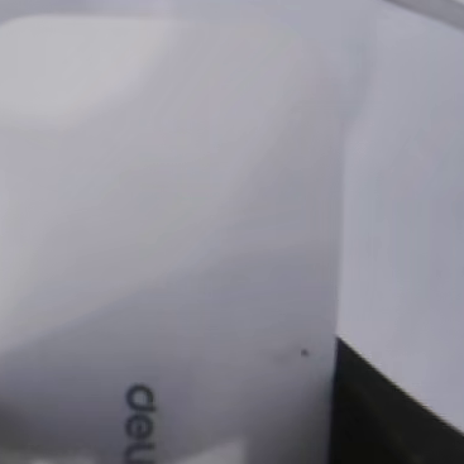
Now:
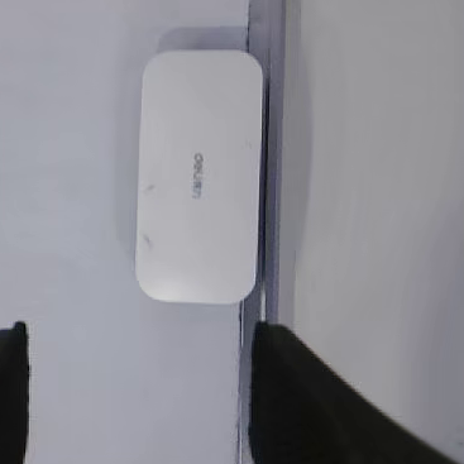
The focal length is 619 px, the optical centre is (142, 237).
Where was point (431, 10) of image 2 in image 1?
out of view
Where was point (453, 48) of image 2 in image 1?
out of view
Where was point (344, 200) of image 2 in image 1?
out of view
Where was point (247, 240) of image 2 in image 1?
out of view
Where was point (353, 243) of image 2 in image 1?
out of view
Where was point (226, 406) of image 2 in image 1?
out of view
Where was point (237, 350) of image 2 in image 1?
out of view
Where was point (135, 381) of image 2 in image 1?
out of view
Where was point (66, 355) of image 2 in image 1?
out of view
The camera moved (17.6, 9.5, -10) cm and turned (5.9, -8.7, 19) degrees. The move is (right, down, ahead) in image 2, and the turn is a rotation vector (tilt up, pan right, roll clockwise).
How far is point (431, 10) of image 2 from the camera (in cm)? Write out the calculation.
Match in image 1: out of view, so can't triangulate
Depth: about 33.3 cm
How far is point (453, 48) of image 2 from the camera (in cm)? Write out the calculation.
Match in image 1: out of view, so can't triangulate
Depth: about 33.2 cm
